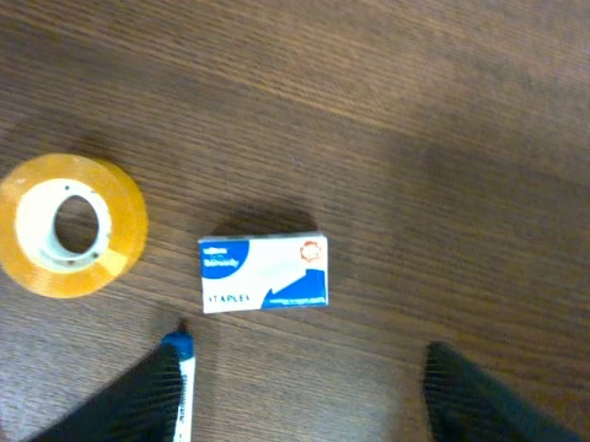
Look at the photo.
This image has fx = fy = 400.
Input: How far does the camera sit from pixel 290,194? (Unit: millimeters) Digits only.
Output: 180
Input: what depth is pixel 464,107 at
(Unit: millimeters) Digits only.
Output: 182
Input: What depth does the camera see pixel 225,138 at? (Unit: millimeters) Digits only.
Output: 177
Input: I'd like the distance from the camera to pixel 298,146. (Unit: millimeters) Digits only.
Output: 179
